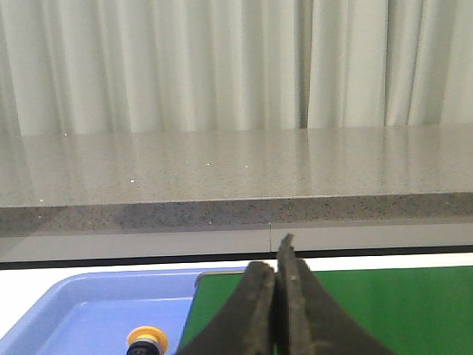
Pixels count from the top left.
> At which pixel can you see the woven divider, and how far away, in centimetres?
There isn't a woven divider in this view.
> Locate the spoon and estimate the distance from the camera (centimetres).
I can't see the spoon here.
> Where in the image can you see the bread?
This photo doesn't show any bread.
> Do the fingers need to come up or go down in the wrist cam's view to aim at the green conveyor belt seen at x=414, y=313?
From the wrist cam's viewpoint, getting the tool on the green conveyor belt seen at x=414, y=313 means going down.
